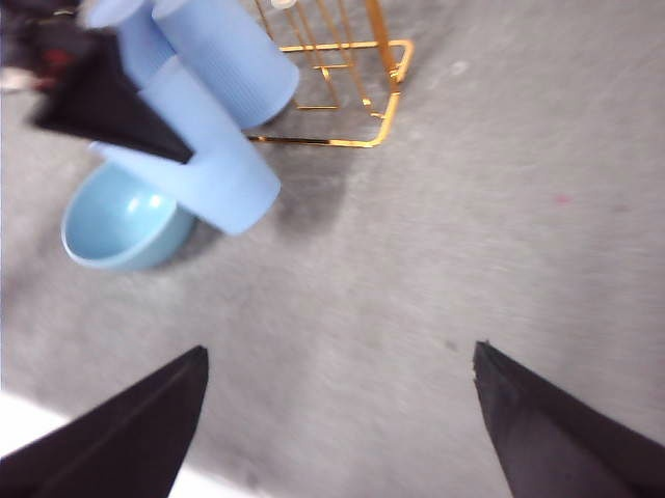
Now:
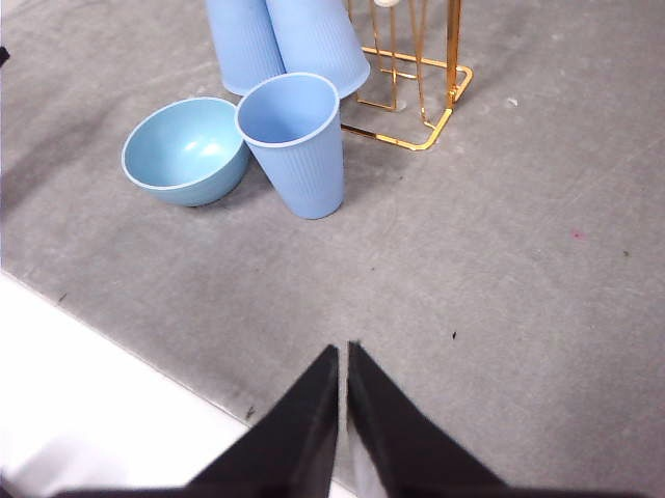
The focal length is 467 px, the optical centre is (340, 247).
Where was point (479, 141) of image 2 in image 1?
[434, 120]
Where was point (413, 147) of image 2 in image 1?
[365, 145]
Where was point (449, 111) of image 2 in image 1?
[395, 95]
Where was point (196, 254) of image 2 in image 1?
[166, 318]
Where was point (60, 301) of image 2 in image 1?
[40, 399]
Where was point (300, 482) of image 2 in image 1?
on the gripper
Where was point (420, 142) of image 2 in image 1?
[372, 137]
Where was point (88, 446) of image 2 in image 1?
out of view
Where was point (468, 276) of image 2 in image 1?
[452, 275]
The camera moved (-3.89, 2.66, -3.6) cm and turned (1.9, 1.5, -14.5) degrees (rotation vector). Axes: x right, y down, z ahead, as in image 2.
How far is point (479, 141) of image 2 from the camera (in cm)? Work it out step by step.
Same point in image 1: (434, 120)
Lens distortion: small
Without the rotation = (434, 120) rotated by (-1.9, -1.5, 14.5) degrees = (447, 163)
Disparity in x = 447 - 479 = -32 px
Pixels from centre = 447 - 340 = 107 px
Depth = (focal length * move right - pixels from centre * move ahead) / disparity = (467 * (-3.89) - 107 * (-3.6)) / (-32) = (-1816.63 - (-385.2)) / (-32) = -1431.43 / (-32) = 44.7 cm
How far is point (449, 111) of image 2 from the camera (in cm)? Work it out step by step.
Same point in image 1: (395, 95)
Lens distortion: small
Without the rotation = (395, 95) rotated by (-1.9, -1.5, 14.5) degrees = (416, 129)
Disparity in x = 416 - 449 = -33 px
Pixels from centre = 416 - 340 = 76 px
Depth = (focal length * move right - pixels from centre * move ahead) / disparity = (467 * (-3.89) - 76 * (-3.6)) / (-33) = (-1816.63 - (-273.6)) / (-33) = -1543.03 / (-33) = 46.8 cm
